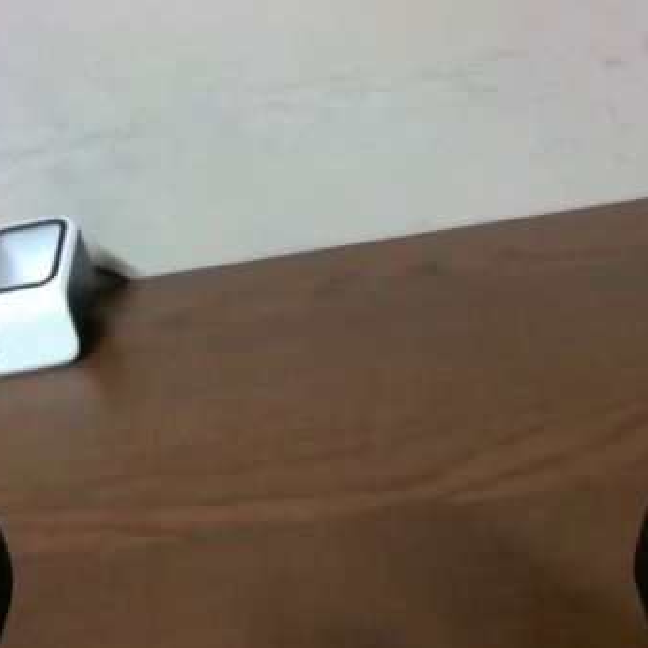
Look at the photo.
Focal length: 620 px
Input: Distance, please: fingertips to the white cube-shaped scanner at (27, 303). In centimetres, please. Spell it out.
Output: Forty-three centimetres
